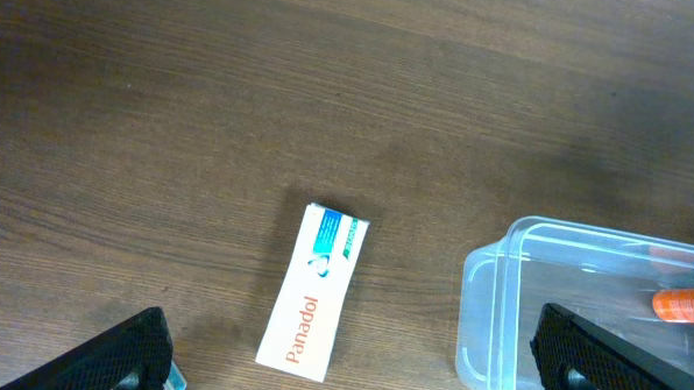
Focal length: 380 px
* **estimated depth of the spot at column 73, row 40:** 34 centimeters
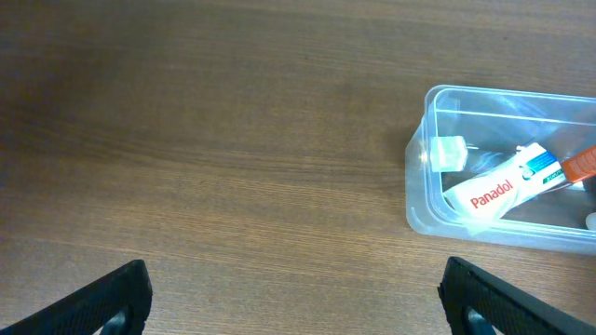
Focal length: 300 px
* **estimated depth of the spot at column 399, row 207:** 34 centimeters
